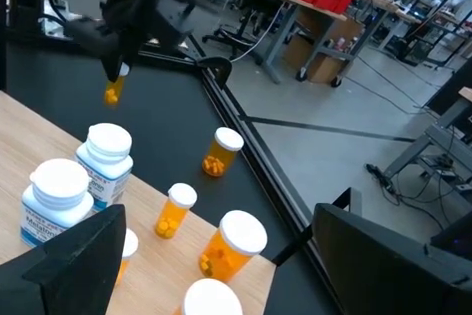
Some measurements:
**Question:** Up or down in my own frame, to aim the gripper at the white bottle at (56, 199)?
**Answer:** down

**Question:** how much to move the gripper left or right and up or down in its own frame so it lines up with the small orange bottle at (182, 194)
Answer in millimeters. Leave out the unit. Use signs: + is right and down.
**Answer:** [-16, 82]

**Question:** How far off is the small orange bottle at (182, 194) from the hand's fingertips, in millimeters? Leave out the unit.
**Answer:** 198

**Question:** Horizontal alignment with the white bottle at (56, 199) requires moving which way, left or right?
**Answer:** left

